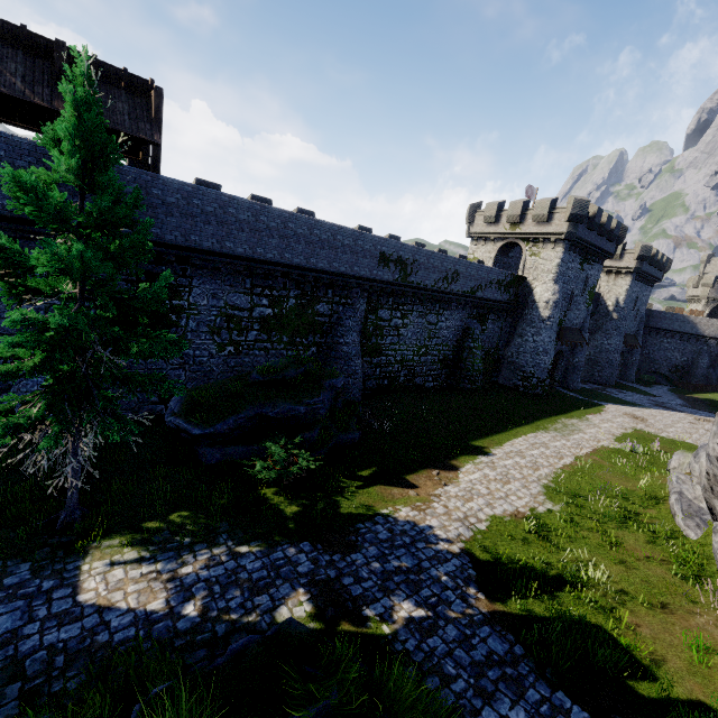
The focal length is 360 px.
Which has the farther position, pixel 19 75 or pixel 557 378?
pixel 557 378

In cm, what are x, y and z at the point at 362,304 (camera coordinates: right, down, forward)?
(25, -349, 2303)

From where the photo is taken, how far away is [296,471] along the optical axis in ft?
39.7

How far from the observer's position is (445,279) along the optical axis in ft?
87.1

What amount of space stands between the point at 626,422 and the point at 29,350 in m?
34.3

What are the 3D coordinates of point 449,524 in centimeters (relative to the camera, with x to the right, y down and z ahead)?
(303, 555, 1203)

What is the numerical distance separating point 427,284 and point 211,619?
2243cm

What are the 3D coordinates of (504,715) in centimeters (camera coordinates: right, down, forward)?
(265, 650, 655)

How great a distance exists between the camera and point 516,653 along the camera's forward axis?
7.90 metres

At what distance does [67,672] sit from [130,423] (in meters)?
4.54

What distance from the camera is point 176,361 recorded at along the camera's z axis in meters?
17.0

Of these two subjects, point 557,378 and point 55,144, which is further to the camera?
point 557,378

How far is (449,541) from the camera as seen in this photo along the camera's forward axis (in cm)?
1117

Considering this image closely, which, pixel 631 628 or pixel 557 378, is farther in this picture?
pixel 557 378

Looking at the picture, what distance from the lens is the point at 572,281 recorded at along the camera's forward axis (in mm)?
33688

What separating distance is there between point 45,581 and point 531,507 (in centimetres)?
1474

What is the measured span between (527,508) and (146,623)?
12.5 meters

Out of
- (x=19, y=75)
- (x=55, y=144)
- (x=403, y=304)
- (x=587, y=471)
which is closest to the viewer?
(x=55, y=144)

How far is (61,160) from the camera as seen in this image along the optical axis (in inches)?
277

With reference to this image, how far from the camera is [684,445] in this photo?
24203mm

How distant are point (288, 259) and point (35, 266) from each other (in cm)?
1221

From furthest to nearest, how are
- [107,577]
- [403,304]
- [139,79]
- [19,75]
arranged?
[403,304]
[139,79]
[19,75]
[107,577]

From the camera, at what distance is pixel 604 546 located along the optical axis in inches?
466
